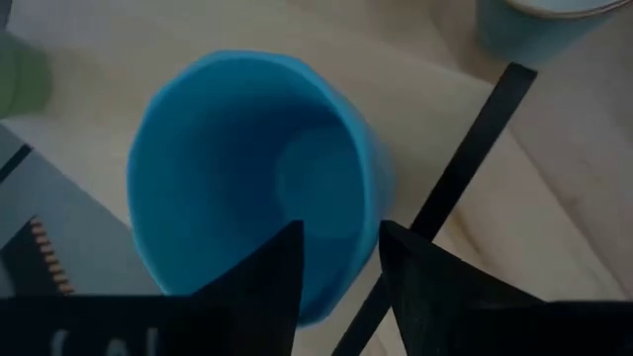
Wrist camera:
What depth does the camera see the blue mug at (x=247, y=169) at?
0.161 metres
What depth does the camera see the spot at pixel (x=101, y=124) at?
0.239 metres
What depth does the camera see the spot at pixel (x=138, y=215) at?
0.113 metres
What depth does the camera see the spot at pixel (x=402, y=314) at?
0.088 metres
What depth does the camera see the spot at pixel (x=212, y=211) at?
0.142 metres
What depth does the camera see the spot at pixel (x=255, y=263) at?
0.073 metres
